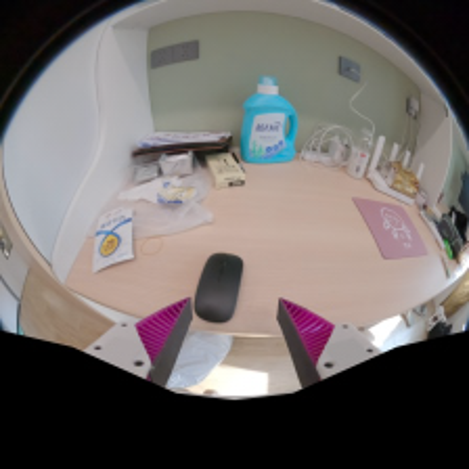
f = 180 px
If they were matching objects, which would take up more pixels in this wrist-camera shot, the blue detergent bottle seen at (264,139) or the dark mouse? the dark mouse
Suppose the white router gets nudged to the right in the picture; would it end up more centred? no
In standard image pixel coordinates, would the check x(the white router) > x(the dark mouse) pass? yes
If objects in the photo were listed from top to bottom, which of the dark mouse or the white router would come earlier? the white router
